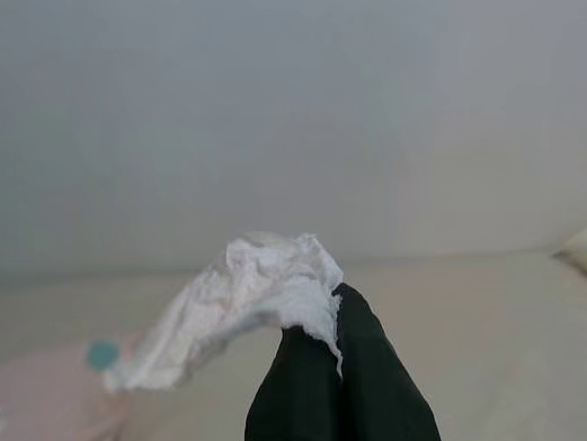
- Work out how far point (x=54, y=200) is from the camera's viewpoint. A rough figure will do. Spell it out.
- Eight hundred six millimetres
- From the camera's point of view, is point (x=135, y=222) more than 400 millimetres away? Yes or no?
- Yes
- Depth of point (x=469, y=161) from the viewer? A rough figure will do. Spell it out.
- Eight hundred sixty-six millimetres
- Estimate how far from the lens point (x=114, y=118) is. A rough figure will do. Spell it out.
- Seven hundred ninety millimetres
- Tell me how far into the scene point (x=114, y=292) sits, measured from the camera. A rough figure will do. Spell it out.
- Eight hundred nineteen millimetres
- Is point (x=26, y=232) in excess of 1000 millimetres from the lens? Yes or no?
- No
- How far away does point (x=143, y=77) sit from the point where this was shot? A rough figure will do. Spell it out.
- Seven hundred eighty-four millimetres
